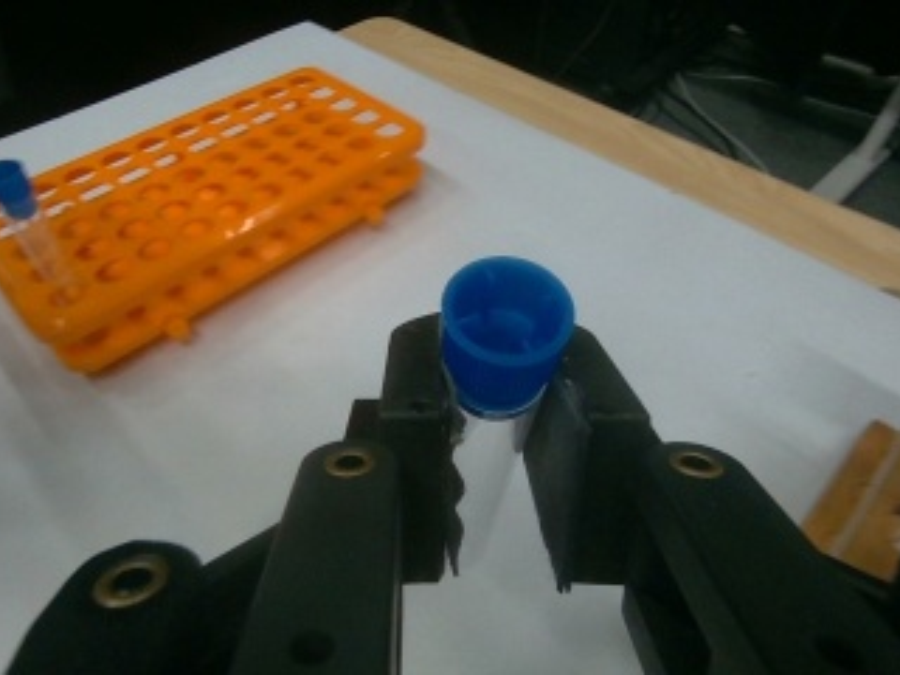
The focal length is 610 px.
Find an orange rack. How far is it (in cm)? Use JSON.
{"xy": [206, 201], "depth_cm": 32.9}
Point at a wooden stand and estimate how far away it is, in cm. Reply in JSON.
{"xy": [884, 499], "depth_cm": 17.5}
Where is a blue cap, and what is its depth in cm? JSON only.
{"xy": [4, 178], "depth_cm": 23.1}
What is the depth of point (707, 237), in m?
0.38
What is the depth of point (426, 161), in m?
0.43
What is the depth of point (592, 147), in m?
0.48
